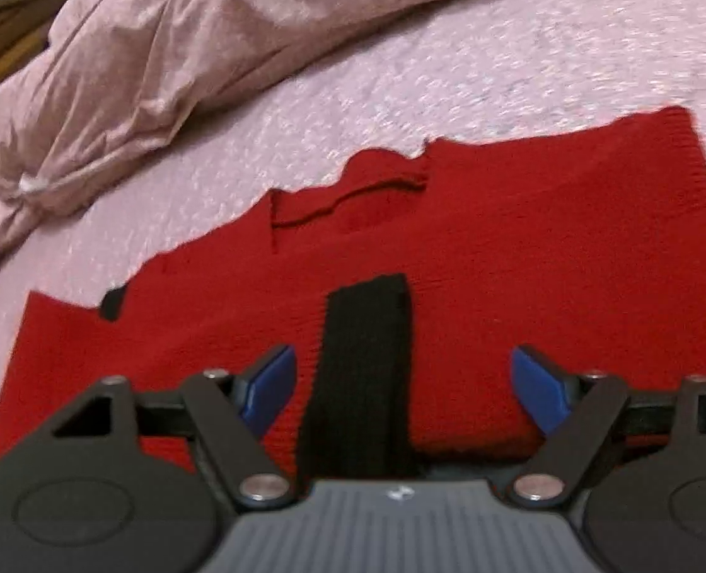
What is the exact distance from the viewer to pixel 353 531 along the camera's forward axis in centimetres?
5.2

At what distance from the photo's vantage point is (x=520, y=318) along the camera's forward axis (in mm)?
180

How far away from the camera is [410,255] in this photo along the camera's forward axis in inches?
9.24

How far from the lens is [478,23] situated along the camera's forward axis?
1.296ft

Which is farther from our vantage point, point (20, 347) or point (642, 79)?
point (20, 347)

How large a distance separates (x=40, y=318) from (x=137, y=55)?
374 mm

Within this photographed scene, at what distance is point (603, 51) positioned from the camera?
0.944 feet

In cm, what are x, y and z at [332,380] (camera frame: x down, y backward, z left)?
(3.8, -18.9, 0.9)

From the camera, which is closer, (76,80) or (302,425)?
(302,425)

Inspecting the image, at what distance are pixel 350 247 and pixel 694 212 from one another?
17.9 centimetres

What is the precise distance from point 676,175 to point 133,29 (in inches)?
23.34

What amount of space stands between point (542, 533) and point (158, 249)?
1.418 feet

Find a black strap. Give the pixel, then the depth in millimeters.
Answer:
(362, 374), 184 millimeters

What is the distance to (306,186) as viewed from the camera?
0.358 m

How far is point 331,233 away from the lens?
288mm

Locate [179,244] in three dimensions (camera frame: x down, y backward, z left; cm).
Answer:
(-3.5, -40.6, 15.9)

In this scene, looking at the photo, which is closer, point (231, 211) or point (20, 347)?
point (20, 347)

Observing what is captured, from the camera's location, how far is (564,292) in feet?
0.579
